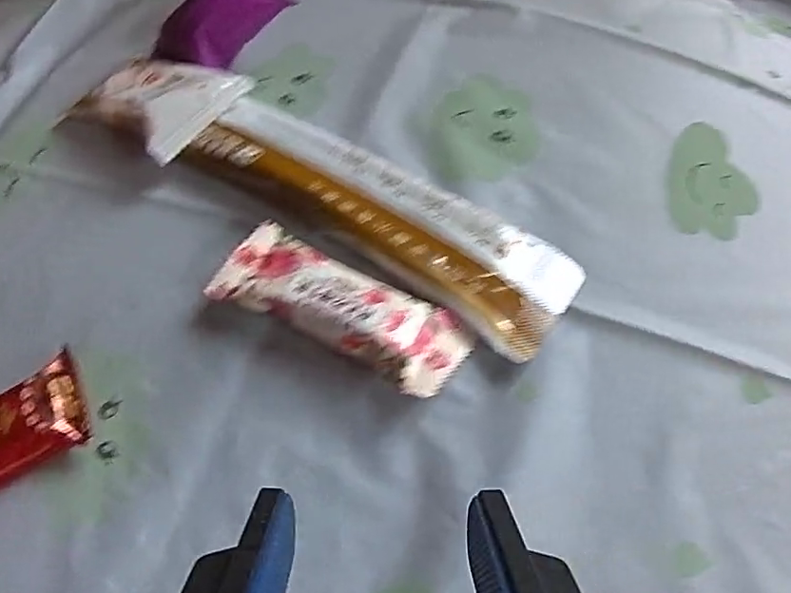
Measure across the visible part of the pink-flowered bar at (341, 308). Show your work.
Actual size ≈ 8.3 cm
Opposite edges: (229, 256), (460, 364)
Apparent size = sqrt((460 - 229)^2 + (364 - 256)^2) = 255 px
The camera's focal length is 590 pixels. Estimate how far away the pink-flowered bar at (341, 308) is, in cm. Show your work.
Depth = focal length * actual size / apparent size = 590 * 8.3 / 255 = 19.2 cm
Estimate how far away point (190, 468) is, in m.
0.171
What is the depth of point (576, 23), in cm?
25.5
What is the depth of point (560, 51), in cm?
24.5
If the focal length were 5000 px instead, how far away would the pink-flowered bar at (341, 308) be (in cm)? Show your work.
Depth = focal length * actual size / apparent size = 5000 * 8.3 / 255 = 162.7 cm
